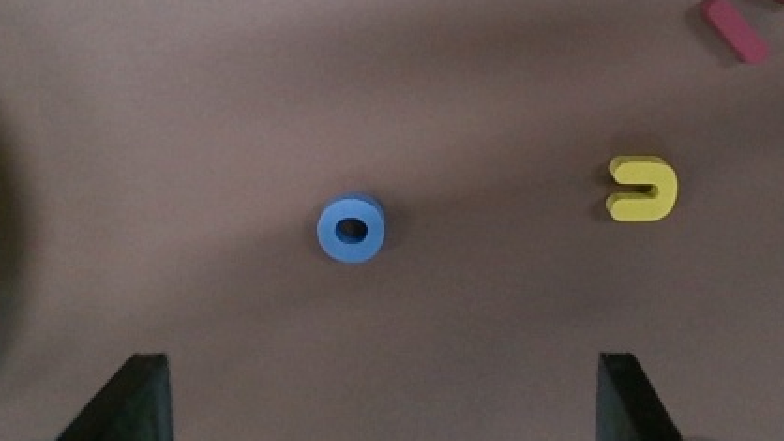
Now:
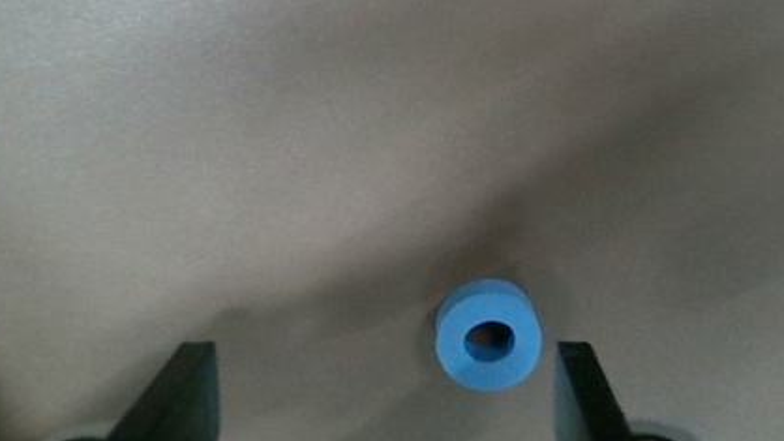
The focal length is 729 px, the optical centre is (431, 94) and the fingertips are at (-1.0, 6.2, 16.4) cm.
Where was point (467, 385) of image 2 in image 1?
[331, 255]
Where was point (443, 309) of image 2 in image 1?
[327, 204]
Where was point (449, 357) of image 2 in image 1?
[323, 234]
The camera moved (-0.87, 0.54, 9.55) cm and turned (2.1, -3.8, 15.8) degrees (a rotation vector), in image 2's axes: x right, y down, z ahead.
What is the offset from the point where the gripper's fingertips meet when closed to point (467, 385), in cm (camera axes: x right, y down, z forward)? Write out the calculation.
In image 1: (331, 255)
Lens distortion: small
Without the rotation = (331, 255) rotated by (-2.1, 3.8, -15.8) degrees = (430, 297)
Parallax in y = 297 − 385 = -88 px
Pixels from centre = 297 − 94 = 203 px
Depth = (focal length × move down − pixels from centre × move ahead) / parallax = (729 × 0.54 − 203 × 9.55) / (-88) = (393.66 − 1938.65) / (-88) = -1544.99 / (-88) = 17.6 cm
Right of the camera = (x − centre x) × depth / focal length = (467 − 431) × 17.6 / 729 = 0.9 cm
Down from the camera = (y − centre y) × depth / focal length = (385 − 94) × 17.6 / 729 = 7.0 cm
From the fingertips = (right, down, depth) − fingertips = (0.9, 7.0, 17.6) − (-1.0, 6.2, 16.4) = (1.9, 0.8, 1.2) cm
Between the fingers? maybe
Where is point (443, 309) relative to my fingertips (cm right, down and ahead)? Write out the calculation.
In image 1: (327, 204)
Lens distortion: small
Without the rotation = (327, 204) rotated by (-2.1, 3.8, -15.8) degrees = (412, 248)
Parallax in y = 248 − 309 = -61 px
Pixels from centre = 248 − 94 = 154 px
Depth = (focal length × move down − pixels from centre × move ahead) / parallax = (729 × 0.54 − 154 × 9.55) / (-61) = (393.66 − 1470.7) / (-61) = -1077.04 / (-61) = 17.7 cm
Right of the camera = (x − centre x) × depth / focal length = (443 − 431) × 17.7 / 729 = 0.3 cm
Down from the camera = (y − centre y) × depth / focal length = (309 − 94) × 17.7 / 729 = 5.2 cm
From the fingertips = (right, down, depth) − fingertips = (0.3, 5.2, 17.7) − (-1.0, 6.2, 16.4) = (1.3, -1.0, 1.3) cm
Between the fingers? maybe
